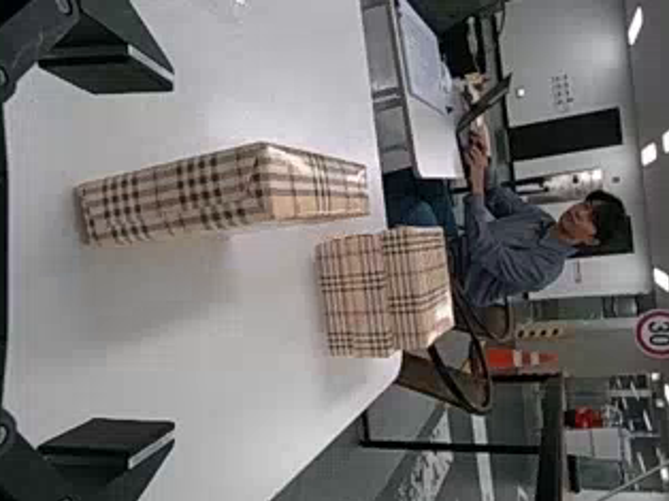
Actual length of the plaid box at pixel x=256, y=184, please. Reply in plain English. It comes to about 5.5 inches.
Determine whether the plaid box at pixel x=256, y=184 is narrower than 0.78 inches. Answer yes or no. No
